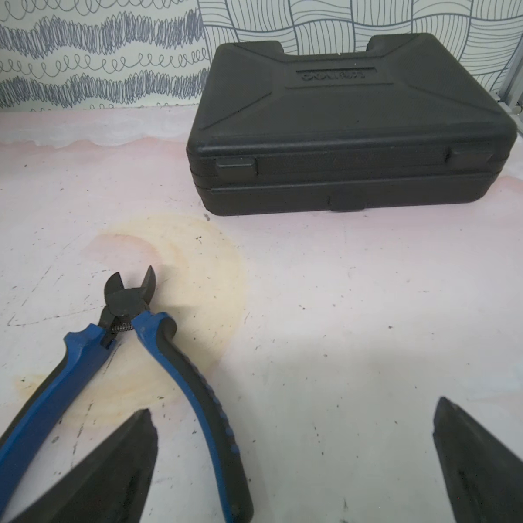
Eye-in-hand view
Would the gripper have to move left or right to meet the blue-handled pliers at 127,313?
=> left
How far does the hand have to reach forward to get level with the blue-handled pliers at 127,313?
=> approx. 8 centimeters
